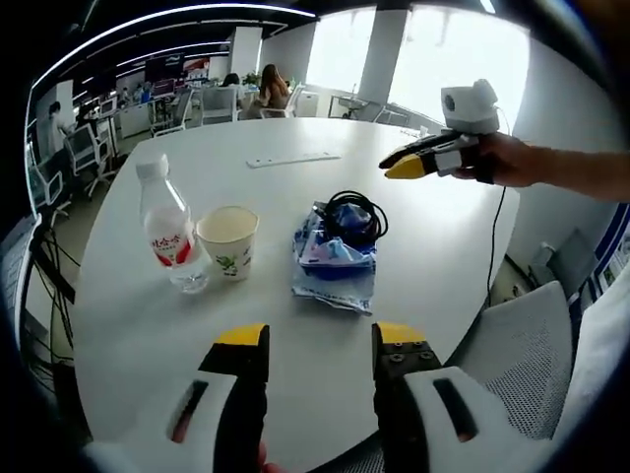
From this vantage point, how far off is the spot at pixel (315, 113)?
3124 mm

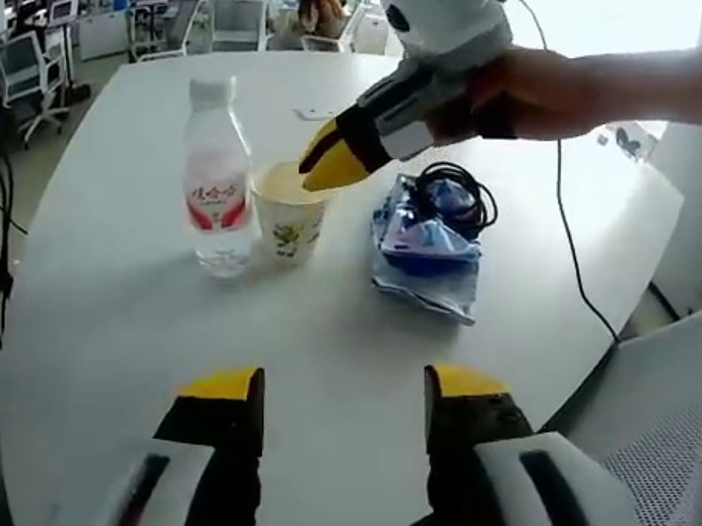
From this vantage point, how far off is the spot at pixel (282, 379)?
227 mm

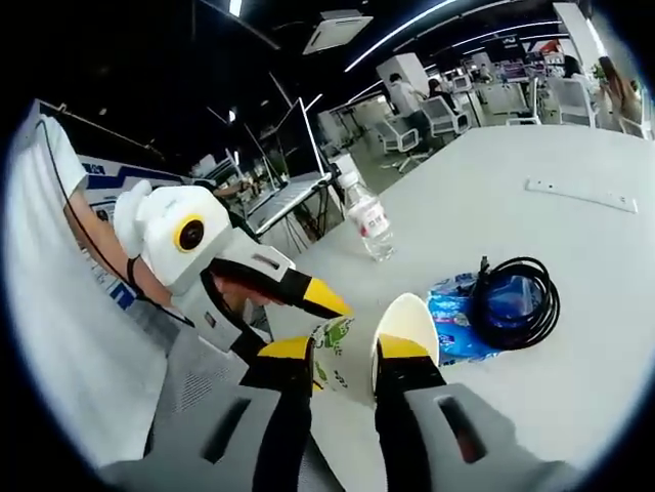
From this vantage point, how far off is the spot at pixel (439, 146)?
2938 mm

